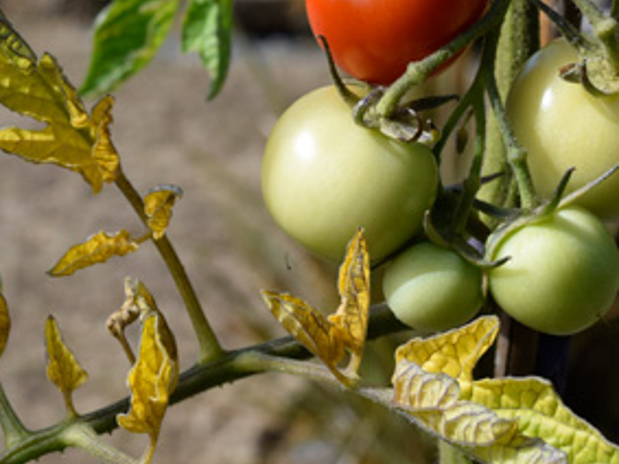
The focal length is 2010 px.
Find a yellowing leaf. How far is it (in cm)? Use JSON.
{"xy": [12, 68], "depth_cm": 65.0}
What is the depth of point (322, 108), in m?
0.695
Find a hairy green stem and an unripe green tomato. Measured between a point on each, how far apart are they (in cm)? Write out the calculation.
Hairy green stem: pixel (178, 279), depth ≈ 69.9 cm
Unripe green tomato: pixel (344, 180), depth ≈ 67.7 cm
Gap in the image plane ≈ 6.5 cm
Depth gap = 69.9 − 67.7 = 2.2 cm
Total distance = √(gap in the image plane² + depth gap²) = √(6.5² + 2.2²) = 6.9 cm
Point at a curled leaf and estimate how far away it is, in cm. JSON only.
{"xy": [340, 322], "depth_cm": 64.5}
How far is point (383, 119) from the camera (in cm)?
67.2
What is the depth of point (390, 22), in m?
0.698
